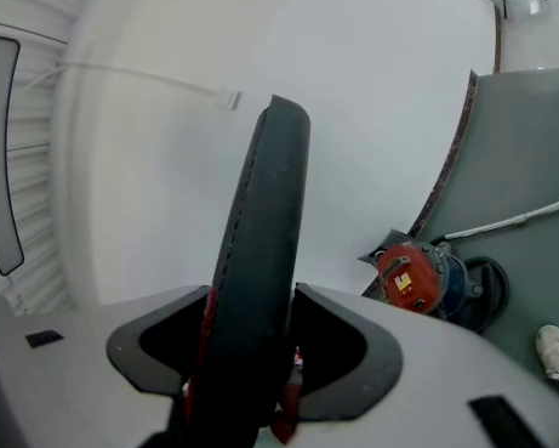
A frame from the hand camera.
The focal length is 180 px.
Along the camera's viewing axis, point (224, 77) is 0.643 m out.
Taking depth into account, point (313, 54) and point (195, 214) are 0.997 m apart.
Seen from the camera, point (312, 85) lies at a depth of 0.689 m.
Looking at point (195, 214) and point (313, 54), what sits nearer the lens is point (313, 54).
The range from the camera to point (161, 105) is 0.666 m.
